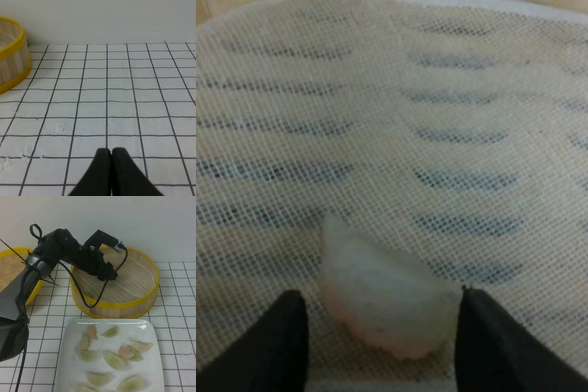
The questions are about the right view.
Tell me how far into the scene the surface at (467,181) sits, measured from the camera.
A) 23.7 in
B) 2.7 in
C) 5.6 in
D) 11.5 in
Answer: C
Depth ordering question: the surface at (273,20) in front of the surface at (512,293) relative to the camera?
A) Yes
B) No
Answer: B
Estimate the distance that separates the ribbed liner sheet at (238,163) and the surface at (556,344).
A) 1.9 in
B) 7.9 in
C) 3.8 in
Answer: C
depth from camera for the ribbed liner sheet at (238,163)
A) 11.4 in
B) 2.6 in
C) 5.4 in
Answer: C
